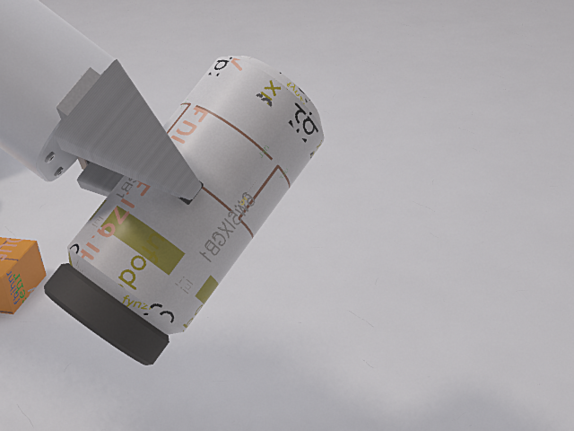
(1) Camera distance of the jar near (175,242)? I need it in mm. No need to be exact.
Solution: Approx. 282 millimeters.
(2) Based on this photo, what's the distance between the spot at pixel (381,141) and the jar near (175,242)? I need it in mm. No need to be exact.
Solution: Approx. 521 millimeters.
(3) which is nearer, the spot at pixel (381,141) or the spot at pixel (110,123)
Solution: The spot at pixel (110,123).
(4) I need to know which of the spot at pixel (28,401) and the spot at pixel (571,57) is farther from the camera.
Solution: The spot at pixel (571,57).
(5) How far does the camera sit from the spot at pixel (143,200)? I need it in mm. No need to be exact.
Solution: Approx. 285 millimeters.
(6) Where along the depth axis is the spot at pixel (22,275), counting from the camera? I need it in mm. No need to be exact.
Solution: Approx. 564 millimeters.
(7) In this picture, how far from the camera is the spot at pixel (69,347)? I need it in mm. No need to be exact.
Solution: Approx. 521 millimeters.
